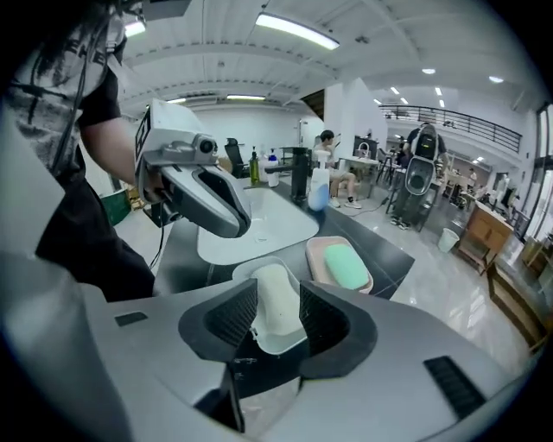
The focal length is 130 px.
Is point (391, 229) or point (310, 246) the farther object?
point (391, 229)

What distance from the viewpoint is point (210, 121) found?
157.75 inches

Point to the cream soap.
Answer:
(275,298)

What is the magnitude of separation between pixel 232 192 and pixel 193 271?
0.168m

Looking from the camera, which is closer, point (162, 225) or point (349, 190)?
point (162, 225)

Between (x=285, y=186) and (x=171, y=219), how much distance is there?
49.4 cm

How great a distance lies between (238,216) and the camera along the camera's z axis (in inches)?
5.34

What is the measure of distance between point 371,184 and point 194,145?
306.9cm

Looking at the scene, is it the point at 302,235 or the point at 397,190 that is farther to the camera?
the point at 397,190

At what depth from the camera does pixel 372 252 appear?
238mm

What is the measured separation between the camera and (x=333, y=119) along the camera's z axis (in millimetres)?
2748

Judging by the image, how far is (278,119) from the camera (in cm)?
488.4

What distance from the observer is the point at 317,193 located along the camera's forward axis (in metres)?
0.355

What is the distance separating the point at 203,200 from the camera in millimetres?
116

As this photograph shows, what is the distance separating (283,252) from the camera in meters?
0.251

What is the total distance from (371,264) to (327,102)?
13.759 ft

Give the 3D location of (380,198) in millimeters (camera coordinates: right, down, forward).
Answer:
(2079, -373, 2262)

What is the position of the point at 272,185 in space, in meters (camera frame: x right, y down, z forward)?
(-0.027, -0.147, 0.603)
